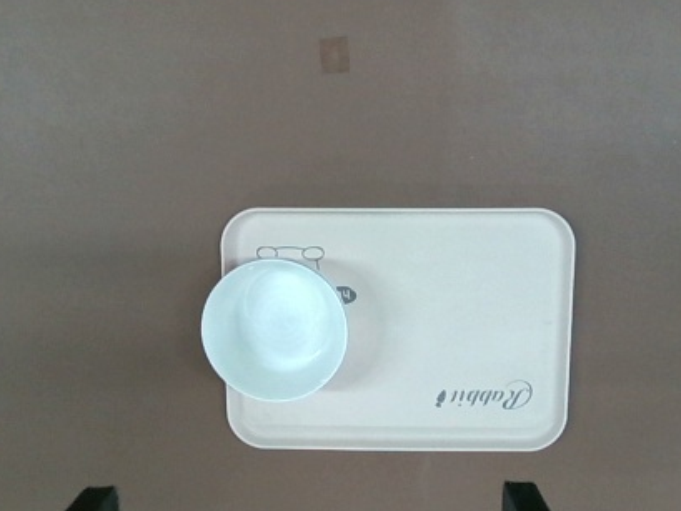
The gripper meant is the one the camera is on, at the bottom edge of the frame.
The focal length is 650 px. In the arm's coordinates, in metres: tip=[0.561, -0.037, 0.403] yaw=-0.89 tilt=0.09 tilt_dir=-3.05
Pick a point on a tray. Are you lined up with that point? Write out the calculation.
Tray: at (455, 293)
Going straight down, the gripper lands at: (367, 246)
Offset right in the image ≈ 0.076 m
Offset up in the image ≈ -0.042 m
Image right, in the arm's axes = (cos(yaw), sin(yaw)) = (cos(-0.89), sin(-0.89)) = (0.629, -0.777)
Image up, in the arm's axes = (-sin(yaw), cos(yaw)) = (0.777, 0.629)
Move = offset right × image right + offset up × image up = 0.076 × (0.629, -0.777) + (-0.042) × (0.777, 0.629) = (0.015, -0.085) m
New position = tip + move = (0.561, -0.037) + (0.015, -0.085) = (0.576, -0.122) m
Distance to move = √(0.015² + (-0.085)²) = 0.086 m
Lined up (within 0.02 m)? 0.086 ≥ 0.02, so no
